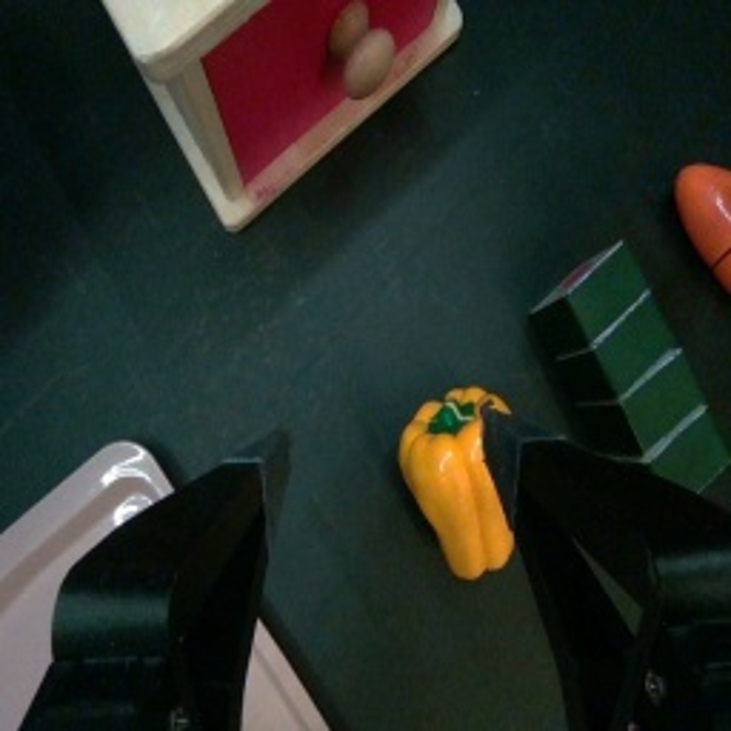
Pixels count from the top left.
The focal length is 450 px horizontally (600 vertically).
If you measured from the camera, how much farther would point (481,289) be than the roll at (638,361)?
3.4 centimetres
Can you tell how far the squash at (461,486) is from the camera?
18.3 centimetres
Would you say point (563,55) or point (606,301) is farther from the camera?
point (563,55)
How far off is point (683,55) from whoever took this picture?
25.1 centimetres
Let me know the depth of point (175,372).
21.7 centimetres
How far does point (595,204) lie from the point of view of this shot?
24.0 centimetres
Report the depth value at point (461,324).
23.0 centimetres
